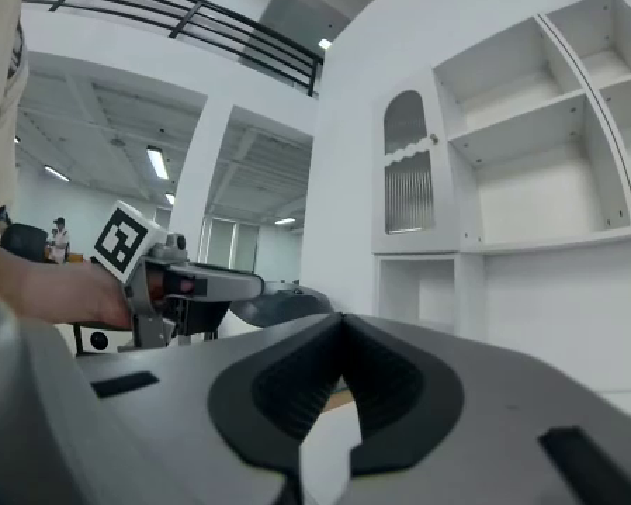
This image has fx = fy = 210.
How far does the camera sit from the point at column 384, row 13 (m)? about 0.96 m
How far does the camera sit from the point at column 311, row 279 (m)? about 1.55 m
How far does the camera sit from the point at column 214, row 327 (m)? about 0.28 m
